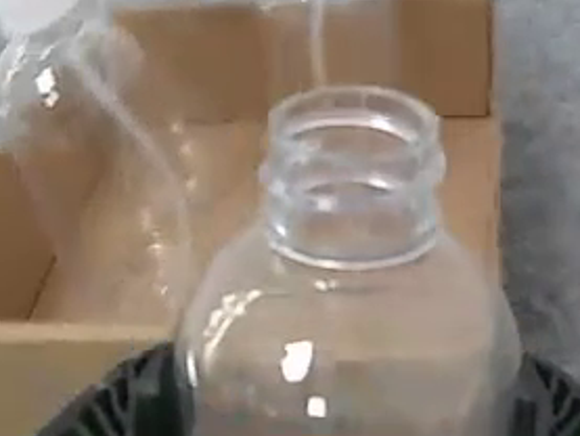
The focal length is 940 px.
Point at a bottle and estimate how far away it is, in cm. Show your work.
Position in the image: (350, 351)
Opposite edges: (185, 385), (511, 385)
Size in the image = 511 - 185 = 326 px
True size: about 4.1 cm
Depth = focal length * true size / size in the image = 940 * 4.1 / 326 = 11.8 cm
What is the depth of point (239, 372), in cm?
11.7
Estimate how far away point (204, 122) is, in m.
0.37
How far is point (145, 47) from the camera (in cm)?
35.3
